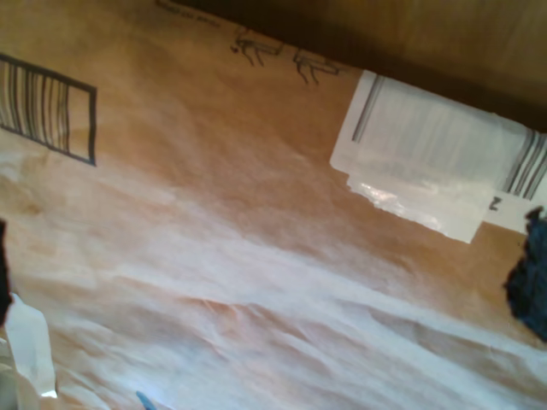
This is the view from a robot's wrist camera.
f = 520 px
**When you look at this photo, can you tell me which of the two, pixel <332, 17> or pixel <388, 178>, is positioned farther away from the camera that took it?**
Pixel <332, 17>, I'd say.

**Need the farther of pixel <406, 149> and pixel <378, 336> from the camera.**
The farther one is pixel <378, 336>.

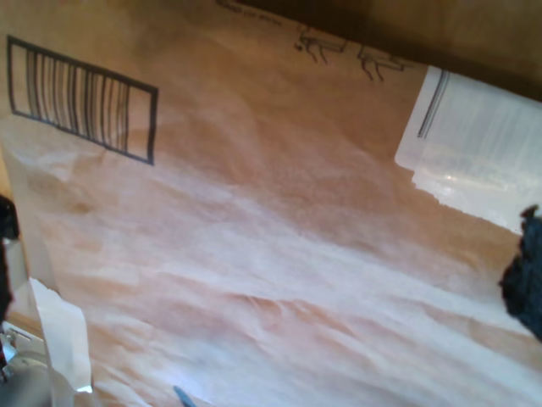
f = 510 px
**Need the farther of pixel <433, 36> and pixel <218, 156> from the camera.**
The farther one is pixel <433, 36>.

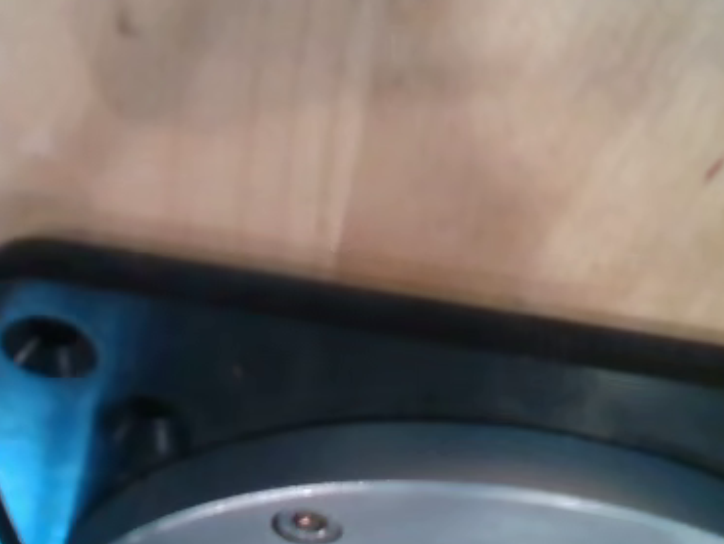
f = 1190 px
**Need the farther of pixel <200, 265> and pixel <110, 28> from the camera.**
The farther one is pixel <200, 265>.

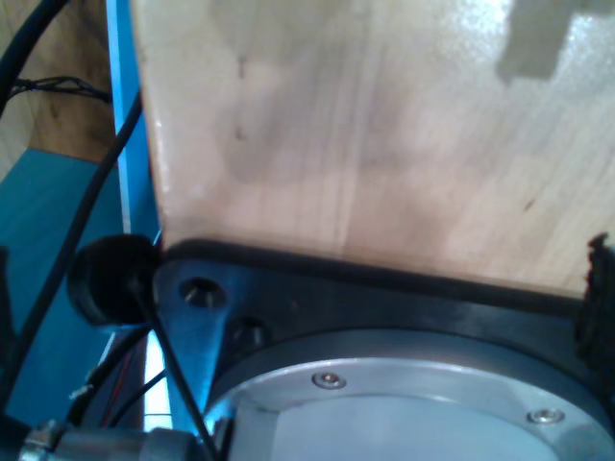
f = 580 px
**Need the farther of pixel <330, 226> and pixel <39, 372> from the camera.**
The farther one is pixel <39, 372>.

